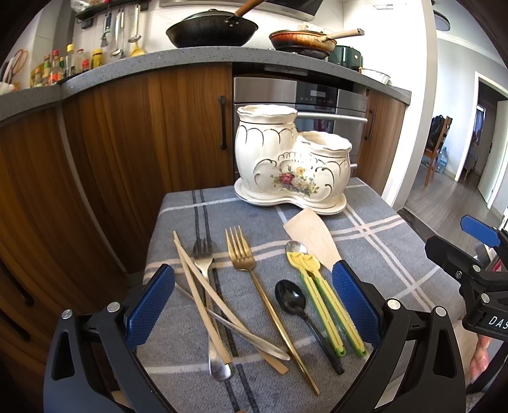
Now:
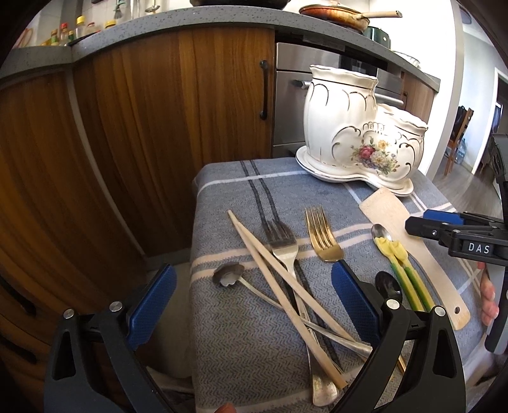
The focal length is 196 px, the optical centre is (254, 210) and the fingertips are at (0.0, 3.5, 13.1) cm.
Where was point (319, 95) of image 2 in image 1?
[241, 134]
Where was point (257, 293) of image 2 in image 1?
[181, 289]
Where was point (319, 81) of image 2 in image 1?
[242, 122]
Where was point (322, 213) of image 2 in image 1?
[240, 233]
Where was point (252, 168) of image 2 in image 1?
[199, 197]
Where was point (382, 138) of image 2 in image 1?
[299, 165]
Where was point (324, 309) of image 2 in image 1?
[227, 305]
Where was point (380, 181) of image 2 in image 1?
[306, 203]
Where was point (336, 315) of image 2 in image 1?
[238, 311]
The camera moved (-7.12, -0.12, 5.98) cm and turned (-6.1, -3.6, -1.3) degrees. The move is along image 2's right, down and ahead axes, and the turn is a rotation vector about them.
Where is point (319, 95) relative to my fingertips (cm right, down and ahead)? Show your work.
Match in image 1: (241, 134)
Lens distortion: too large to triangulate
Estimated depth ≈ 18.1 cm
Right of the camera ≈ 7.2 cm
Down from the camera ≈ -12.7 cm
Offset = (right, down, depth) - fingertips = (7.2, -12.7, 18.1) - (0.0, 3.5, 13.1) = (7.2, -16.2, 5.0) cm
Is that point where the fingertips would close? no
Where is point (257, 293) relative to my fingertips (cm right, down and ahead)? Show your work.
Match in image 1: (181, 289)
Lens distortion: too large to triangulate
Estimated depth ≈ 13.9 cm
Right of the camera ≈ 0.3 cm
Down from the camera ≈ 6.3 cm
Offset = (right, down, depth) - fingertips = (0.3, 6.3, 13.9) - (0.0, 3.5, 13.1) = (0.3, 2.8, 0.8) cm
Is that point where the fingertips would close? no
